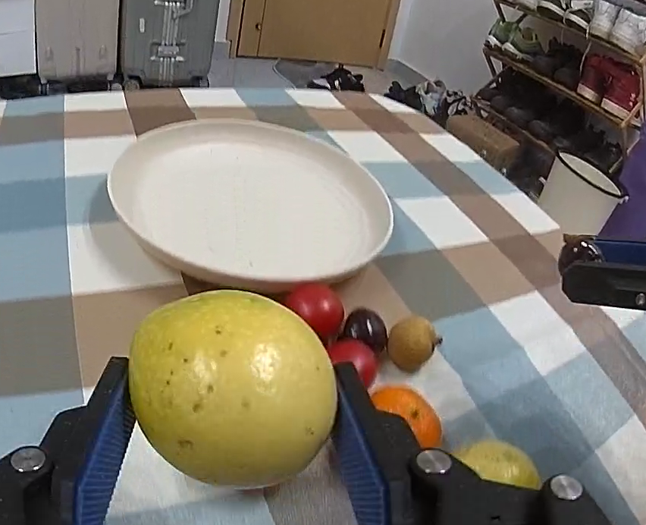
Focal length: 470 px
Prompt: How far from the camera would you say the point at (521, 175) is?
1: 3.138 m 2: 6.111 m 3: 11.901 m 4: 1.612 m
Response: 4

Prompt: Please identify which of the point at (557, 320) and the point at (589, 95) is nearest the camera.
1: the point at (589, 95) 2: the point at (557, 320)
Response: 2

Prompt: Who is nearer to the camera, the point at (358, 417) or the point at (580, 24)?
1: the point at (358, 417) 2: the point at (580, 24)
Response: 1

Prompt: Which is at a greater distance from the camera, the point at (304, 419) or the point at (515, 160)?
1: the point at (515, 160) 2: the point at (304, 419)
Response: 1

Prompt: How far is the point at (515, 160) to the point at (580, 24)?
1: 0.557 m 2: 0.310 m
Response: 1

